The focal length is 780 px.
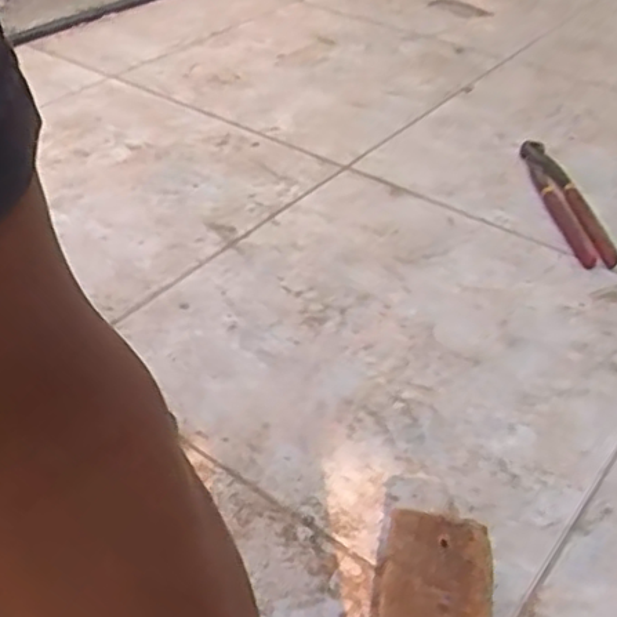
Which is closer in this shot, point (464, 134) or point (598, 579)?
point (598, 579)

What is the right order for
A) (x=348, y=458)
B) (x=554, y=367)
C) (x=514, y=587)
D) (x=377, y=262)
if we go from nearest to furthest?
(x=514, y=587) < (x=348, y=458) < (x=554, y=367) < (x=377, y=262)

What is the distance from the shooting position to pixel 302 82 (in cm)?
113.1

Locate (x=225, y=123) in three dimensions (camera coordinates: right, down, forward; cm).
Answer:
(-10.4, -23.3, 98.4)

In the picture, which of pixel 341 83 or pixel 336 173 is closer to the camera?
pixel 336 173

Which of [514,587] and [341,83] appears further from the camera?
[341,83]

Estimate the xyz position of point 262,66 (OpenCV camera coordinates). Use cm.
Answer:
(-6.8, -36.3, 117.1)

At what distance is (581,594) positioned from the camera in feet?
1.61

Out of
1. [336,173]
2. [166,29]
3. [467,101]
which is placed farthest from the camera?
[166,29]

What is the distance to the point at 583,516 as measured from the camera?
1.756 feet

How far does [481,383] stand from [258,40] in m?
0.79

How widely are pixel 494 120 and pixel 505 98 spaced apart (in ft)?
0.15

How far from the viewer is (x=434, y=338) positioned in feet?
2.21

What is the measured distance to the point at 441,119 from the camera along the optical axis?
98.4 centimetres

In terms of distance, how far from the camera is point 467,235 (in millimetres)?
794

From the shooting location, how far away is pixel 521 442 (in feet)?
1.92

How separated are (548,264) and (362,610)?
0.42 m

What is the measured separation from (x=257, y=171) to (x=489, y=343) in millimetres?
367

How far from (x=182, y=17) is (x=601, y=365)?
37.86 inches

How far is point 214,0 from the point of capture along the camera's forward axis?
1.39 meters

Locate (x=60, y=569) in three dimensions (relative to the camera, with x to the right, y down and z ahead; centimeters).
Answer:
(-6.4, 6.8, 20.6)

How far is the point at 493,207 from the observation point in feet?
2.73
